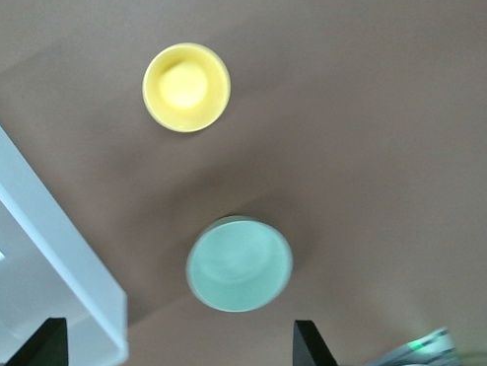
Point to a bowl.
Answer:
(240, 265)
